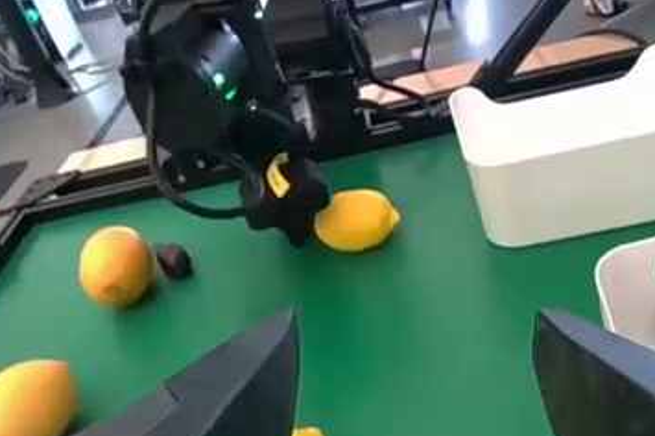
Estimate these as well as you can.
Question: Tapping the yellow fruit at pixel 21,411 on its right edge sends it which way, toward the centre or away from the centre of the image?
A) toward the centre
B) away from the centre
Answer: B)

Question: Which gripper side, left or right, should face the yellow fruit at pixel 21,411 for a sideways push, as the camera sees it?
A) left
B) right
Answer: A)

